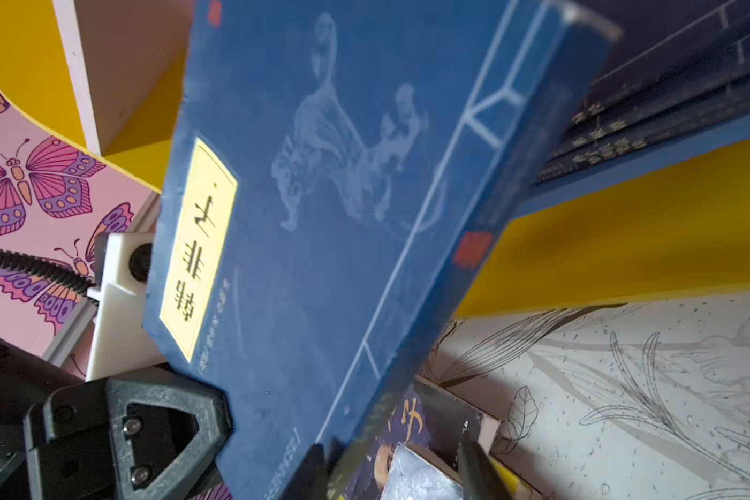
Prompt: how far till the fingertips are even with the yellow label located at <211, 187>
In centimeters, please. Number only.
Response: 6.9

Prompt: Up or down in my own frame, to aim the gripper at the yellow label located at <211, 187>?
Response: up

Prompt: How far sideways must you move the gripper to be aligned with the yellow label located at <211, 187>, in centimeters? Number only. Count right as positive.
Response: -6.5

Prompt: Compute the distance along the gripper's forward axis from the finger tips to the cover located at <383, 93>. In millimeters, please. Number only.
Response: 21

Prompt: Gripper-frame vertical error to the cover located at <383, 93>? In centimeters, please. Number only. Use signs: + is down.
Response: -8.2

